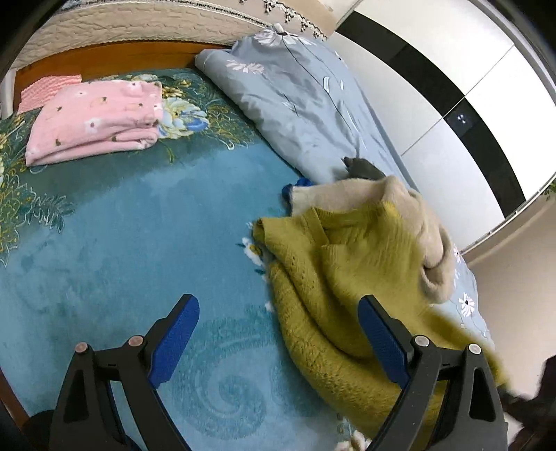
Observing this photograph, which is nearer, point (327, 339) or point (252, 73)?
point (327, 339)

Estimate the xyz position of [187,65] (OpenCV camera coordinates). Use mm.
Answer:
(-363, -702, 596)

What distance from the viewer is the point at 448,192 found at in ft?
3.843

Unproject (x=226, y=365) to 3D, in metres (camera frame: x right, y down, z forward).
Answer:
(-0.066, 0.166, 0.237)

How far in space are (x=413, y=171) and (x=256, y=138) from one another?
1275 millimetres

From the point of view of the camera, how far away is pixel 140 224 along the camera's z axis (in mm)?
272

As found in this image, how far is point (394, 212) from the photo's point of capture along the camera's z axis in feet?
1.064

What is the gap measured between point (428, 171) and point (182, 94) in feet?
5.061

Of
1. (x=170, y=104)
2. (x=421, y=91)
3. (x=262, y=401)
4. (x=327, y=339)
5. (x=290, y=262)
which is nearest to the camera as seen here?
(x=262, y=401)

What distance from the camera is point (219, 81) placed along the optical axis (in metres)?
0.564

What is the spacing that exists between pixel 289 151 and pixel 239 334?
455 mm

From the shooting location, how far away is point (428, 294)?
1.231 feet

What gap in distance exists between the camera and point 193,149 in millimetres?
406

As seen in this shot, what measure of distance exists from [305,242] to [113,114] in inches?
17.25

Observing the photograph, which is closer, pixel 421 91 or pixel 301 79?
pixel 301 79

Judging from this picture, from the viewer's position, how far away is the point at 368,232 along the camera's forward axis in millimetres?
322

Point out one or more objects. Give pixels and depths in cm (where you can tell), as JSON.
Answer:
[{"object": "teal floral bedspread", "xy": [139, 236], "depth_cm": 26.3}, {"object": "mustard-yellow knit sweater", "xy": [344, 278], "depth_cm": 29.6}, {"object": "grey-blue floral quilt", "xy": [302, 101], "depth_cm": 62.2}, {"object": "wooden headboard", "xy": [104, 59]}, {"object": "folded pink floral garment", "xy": [93, 121]}, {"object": "beige fleece garment", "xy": [410, 222], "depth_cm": 33.4}]

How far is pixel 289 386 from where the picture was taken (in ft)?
0.842
